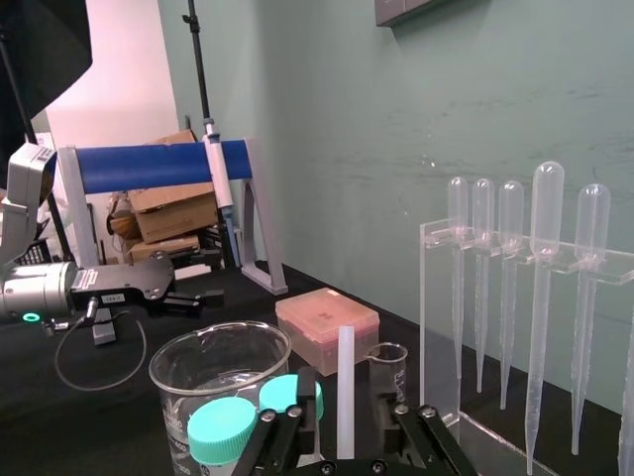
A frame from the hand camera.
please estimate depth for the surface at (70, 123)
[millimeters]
Its depth is about 2229 millimeters.
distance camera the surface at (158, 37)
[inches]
91.8 inches from the camera.
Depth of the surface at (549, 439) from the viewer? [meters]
I'd estimate 0.316 meters.
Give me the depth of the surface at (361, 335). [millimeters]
Close to 446 millimeters.
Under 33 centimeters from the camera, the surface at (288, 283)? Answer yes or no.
No
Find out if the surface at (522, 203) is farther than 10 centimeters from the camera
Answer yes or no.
Yes
